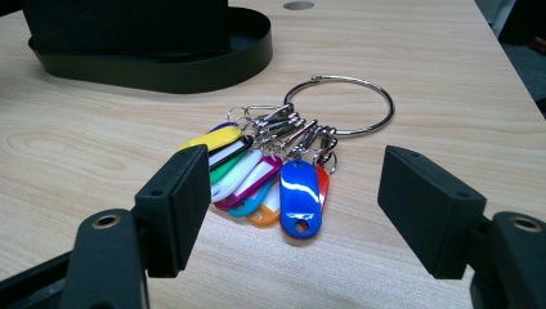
Between point (307, 268) and the tags at (277, 168), the distance is 58 mm.
Point (286, 278) and point (177, 58) sit about 268 mm from each other.
From where the picture was taken, point (268, 57) is about 289 mm away.
Point (177, 58) has a depth from the camera of 310 mm.
The tags at (277, 168) lies at roughly 164 mm from the camera.
Between point (225, 229) and point (268, 57), the distance is 198 mm.
The distance from point (446, 157) to point (147, 89) is 260 mm.
Out of point (446, 157) and point (147, 89), closest to the camera is point (446, 157).
